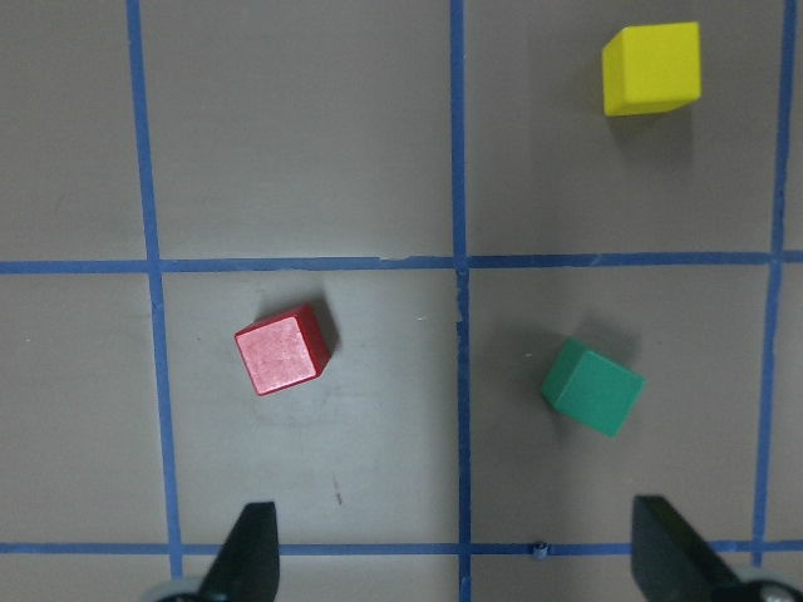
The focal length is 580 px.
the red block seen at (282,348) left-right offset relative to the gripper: 0.10 meters to the left.
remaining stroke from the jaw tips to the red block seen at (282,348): 0.25 meters.
